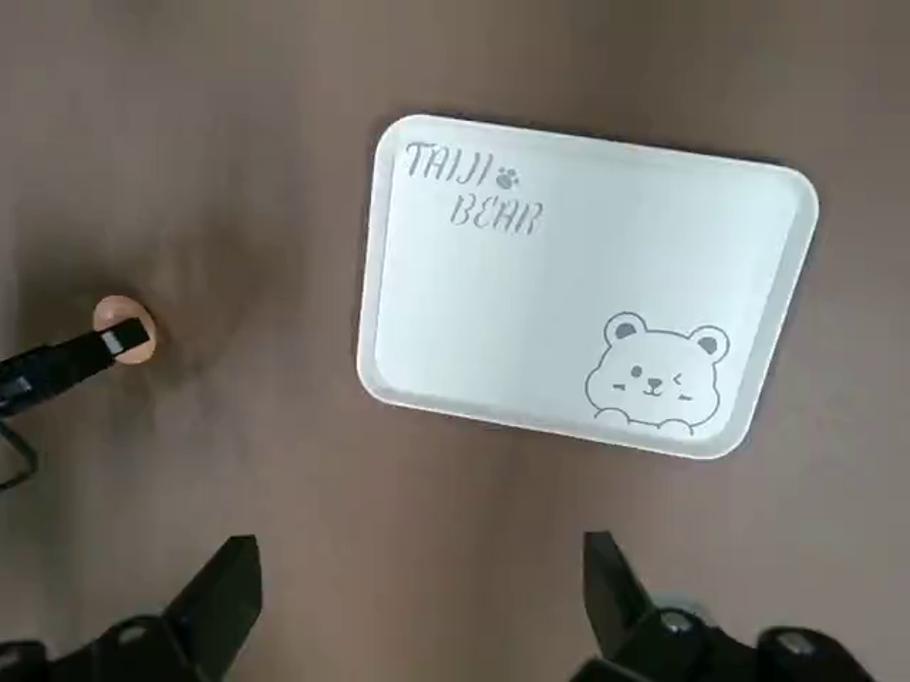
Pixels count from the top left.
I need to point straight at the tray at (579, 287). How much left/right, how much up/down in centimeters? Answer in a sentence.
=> To face the tray head-on, the hand should translate 10 centimeters right and 7 centimeters up.
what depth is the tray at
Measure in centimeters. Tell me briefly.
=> The camera is separated from the tray by 41 centimeters.
